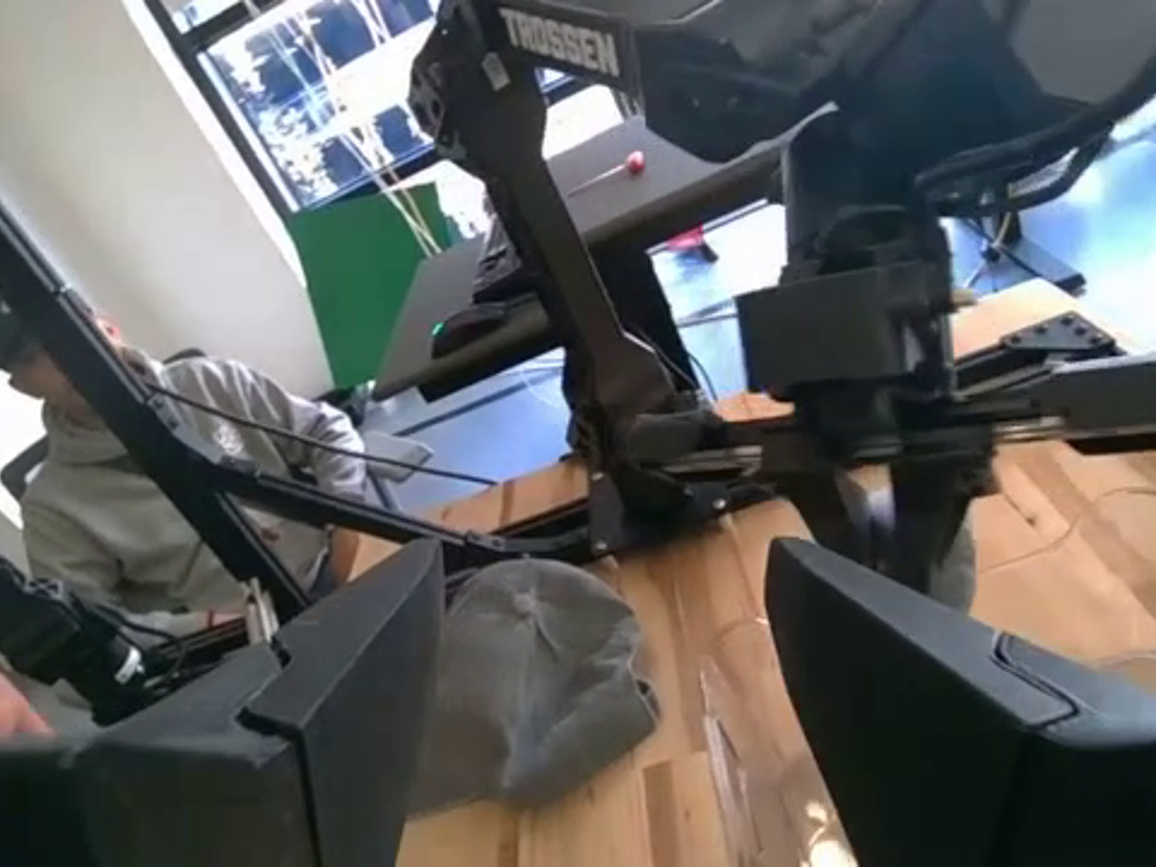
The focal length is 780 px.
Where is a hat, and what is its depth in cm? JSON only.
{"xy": [543, 697], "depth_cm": 54.4}
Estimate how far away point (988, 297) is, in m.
0.756
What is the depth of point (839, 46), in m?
0.256
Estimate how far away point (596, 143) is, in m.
1.444
